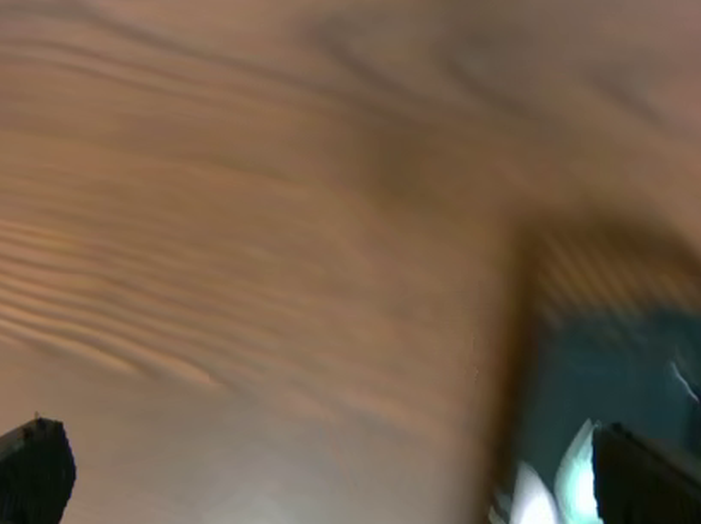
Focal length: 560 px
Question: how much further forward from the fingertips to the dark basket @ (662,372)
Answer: 19.4 cm

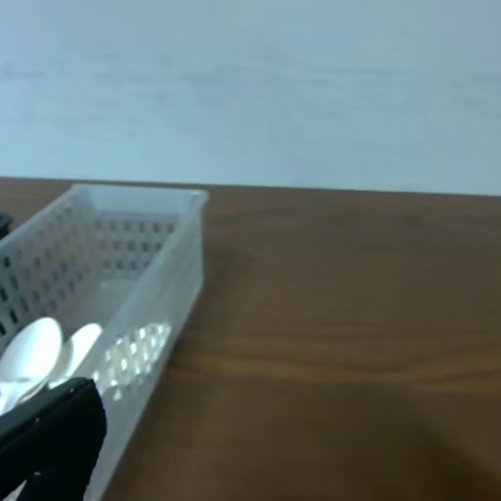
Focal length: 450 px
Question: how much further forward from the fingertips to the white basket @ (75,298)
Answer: 27.3 cm

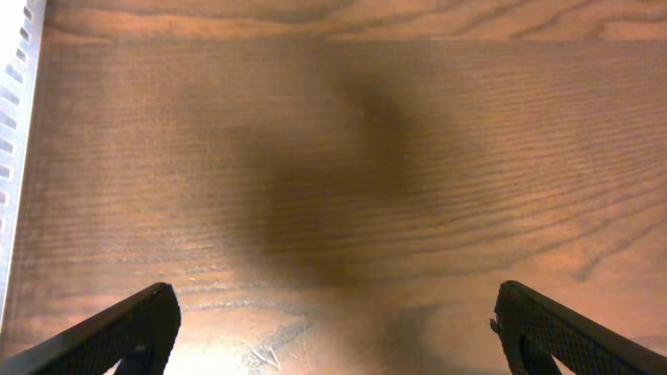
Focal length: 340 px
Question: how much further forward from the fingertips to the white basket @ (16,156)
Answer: 10.5 cm

